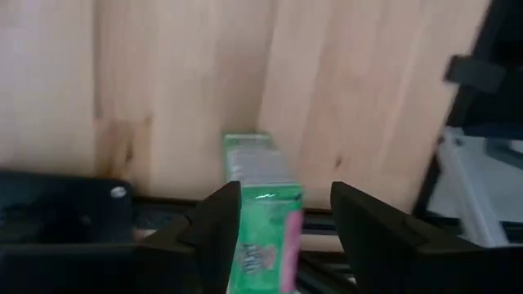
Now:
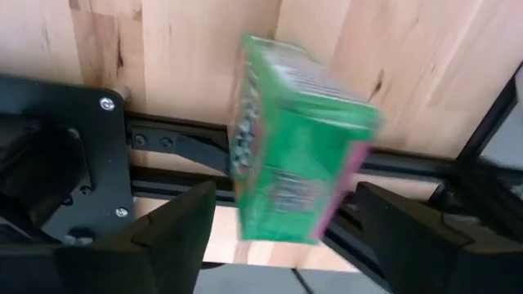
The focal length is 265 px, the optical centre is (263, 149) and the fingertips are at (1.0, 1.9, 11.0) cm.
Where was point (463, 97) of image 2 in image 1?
[404, 167]
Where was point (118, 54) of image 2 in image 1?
[128, 149]
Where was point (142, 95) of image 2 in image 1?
[146, 181]
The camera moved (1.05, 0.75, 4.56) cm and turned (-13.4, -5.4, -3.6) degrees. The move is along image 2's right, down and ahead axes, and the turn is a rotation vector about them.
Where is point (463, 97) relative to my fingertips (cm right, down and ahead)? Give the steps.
In image 1: (404, 167)
Lens distortion: small
With the camera's turn undone = (404, 167) rotated by (13.4, 5.4, 3.6) degrees = (440, 114)
Disparity in x = 440 − 463 = -23 px
Pixels from centre = 440 − 263 = 177 px
Depth = (focal length × move right − pixels from centre × move ahead) ÷ disparity = (265 × 1.05 − 177 × 4.56) ÷ (-23) = (278.25 − 807.12) ÷ (-23) = -528.87 ÷ (-23) = 23.0 cm
Right of the camera ≈ 17.6 cm
Down from the camera ≈ -4.6 cm
From the fingertips = (right, down, depth) − fingertips = (17.6, -4.6, 23.0) − (1.0, 1.9, 11.0) = (16.6, -6.5, 12.0) cm
Between the fingers? no
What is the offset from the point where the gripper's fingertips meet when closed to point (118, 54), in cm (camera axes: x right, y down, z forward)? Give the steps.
In image 1: (128, 149)
Lens distortion: small
With the camera's turn undone = (128, 149) rotated by (13.4, 5.4, 3.6) degrees = (157, 79)
Disparity in x = 157 − 118 = 39 px
Pixels from centre = 157 − 263 = -106 px
Depth = (focal length × move right − pixels from centre × move ahead) ÷ disparity = (265 × 1.05 − (-106) × 4.56) ÷ 39 = (278.25 − (-483.36)) ÷ 39 = 761.61 ÷ 39 = 19.5 cm
Right of the camera ≈ -10.8 cm
Down from the camera ≈ -7.1 cm
From the fingertips = (right, down, depth) − fingertips = (-10.8, -7.1, 19.5) − (1.0, 1.9, 11.0) = (-11.8, -9.0, 8.5) cm
Between the fingers? no
